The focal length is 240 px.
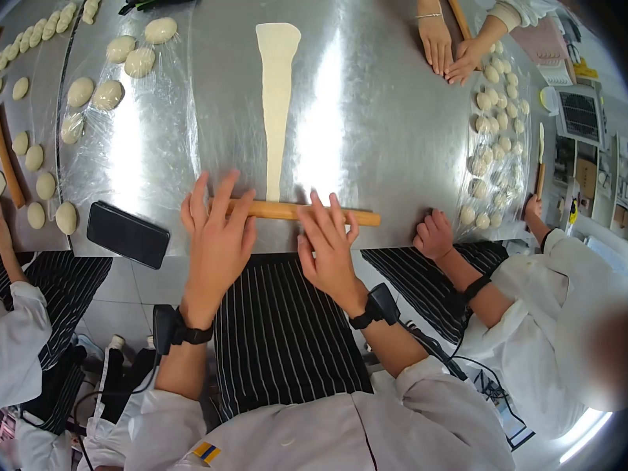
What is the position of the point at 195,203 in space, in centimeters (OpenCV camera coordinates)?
(-15.9, -4.3, 29.5)

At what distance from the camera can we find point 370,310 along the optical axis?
0.393m

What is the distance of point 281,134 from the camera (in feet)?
1.153

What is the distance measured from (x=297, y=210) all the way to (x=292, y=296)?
373 mm

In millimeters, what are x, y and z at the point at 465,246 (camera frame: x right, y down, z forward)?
(532, 37, 718)

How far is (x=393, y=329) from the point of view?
39.6 centimetres

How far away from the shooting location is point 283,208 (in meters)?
0.377

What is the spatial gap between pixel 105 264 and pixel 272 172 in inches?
33.84

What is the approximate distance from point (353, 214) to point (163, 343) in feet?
1.178

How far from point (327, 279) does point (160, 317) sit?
0.849ft

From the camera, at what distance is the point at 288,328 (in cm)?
56.9

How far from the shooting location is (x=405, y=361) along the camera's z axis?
15.05 inches

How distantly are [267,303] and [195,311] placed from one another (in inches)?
14.40

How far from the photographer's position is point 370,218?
42.7 cm

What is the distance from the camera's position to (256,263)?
81.3cm

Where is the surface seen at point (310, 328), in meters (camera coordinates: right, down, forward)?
(-0.005, 0.236, 0.581)

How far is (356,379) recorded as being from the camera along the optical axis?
0.473m

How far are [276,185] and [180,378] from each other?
0.352m
